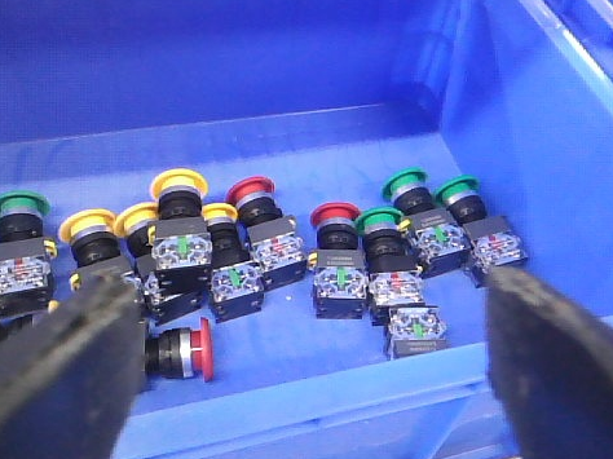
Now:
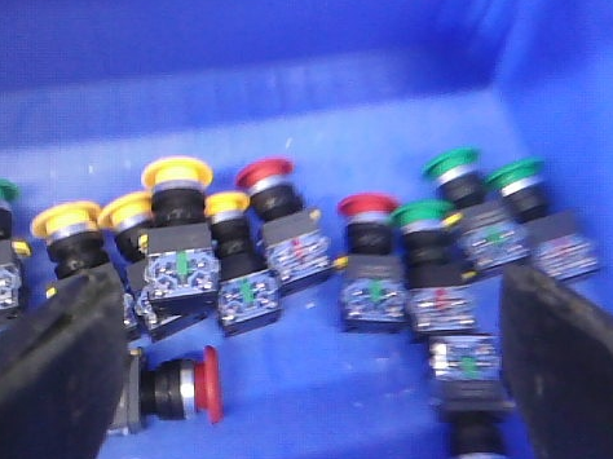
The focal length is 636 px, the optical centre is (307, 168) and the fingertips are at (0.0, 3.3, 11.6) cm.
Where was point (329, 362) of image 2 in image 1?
[304, 340]
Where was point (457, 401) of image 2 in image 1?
[407, 355]
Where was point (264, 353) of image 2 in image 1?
[249, 334]
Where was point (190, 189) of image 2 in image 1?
[190, 192]
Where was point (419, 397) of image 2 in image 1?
[381, 367]
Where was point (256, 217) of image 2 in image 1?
[243, 225]
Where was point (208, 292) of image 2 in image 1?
[203, 265]
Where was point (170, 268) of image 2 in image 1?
[173, 249]
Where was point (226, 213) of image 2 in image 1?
[219, 219]
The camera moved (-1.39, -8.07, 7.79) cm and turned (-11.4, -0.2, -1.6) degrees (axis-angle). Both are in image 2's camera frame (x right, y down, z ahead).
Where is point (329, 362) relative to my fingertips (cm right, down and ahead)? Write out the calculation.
Same point in image 1: (304, 340)
Lens distortion: small
With the camera's turn undone = (304, 340) rotated by (11.4, 0.2, 1.6) degrees = (303, 209)
Shift in y = 209 - 362 = -153 px
Pixels from centre = 209 - 168 = 41 px
Depth = (focal length * move down - pixels from centre * move ahead) / shift = (636 * (-8.07) - 41 * 7.79) / (-153) = (-5132.52 - 319.39) / (-153) = -5451.91 / (-153) = 35.6 cm
Right of the camera = (x - centre x) * depth / focal length = (329 - 307) * 35.6 / 636 = 1.2 cm
Down from the camera = (y - centre y) * depth / focal length = (362 - 168) * 35.6 / 636 = 10.9 cm
From the fingertips = (right, down, depth) - fingertips = (1.2, 10.9, 35.6) - (0.0, 3.3, 11.6) = (1.2, 7.6, 24.0) cm
Between the fingers? no
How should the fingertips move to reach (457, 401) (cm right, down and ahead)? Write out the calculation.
Same point in image 1: (407, 355)
Lens distortion: small
With the camera's turn undone = (407, 355) rotated by (11.4, 0.2, 1.6) degrees = (402, 226)
Shift in y = 226 - 401 = -175 px
Pixels from centre = 226 - 168 = 58 px
Depth = (focal length * move down - pixels from centre * move ahead) / shift = (636 * (-8.07) - 58 * 7.79) / (-175) = (-5132.52 - 451.82) / (-175) = -5584.34 / (-175) = 31.9 cm
Right of the camera: about 7.4 cm
Down from the camera: about 11.6 cm
From the fingertips = (right, down, depth) - fingertips = (7.4, 11.6, 31.9) - (0.0, 3.3, 11.6) = (7.4, 8.3, 20.3) cm
Between the fingers? no
